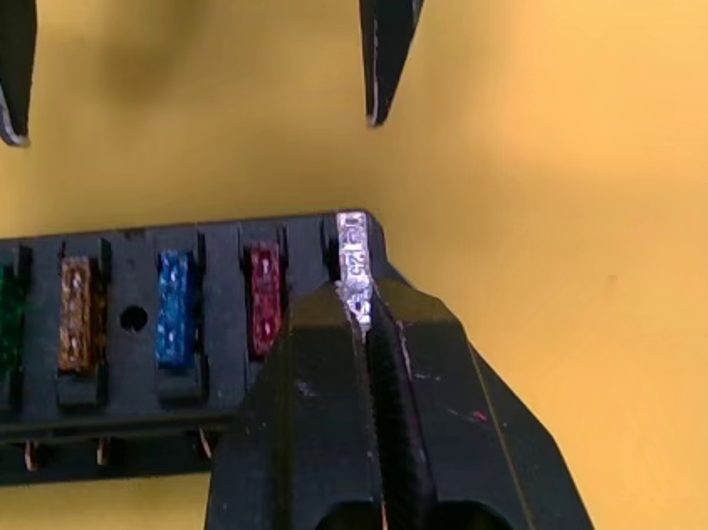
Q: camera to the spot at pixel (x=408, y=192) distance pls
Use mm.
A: 148 mm or so.
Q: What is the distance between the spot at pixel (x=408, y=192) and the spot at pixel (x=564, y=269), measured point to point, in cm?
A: The distance is about 3.7 cm.
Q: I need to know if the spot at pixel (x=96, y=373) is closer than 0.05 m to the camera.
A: no
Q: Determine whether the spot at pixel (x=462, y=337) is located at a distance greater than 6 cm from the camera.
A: yes
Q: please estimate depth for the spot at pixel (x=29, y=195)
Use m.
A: Somewhere near 0.144 m.
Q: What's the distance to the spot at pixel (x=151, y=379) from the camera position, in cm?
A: Around 10.8 cm.
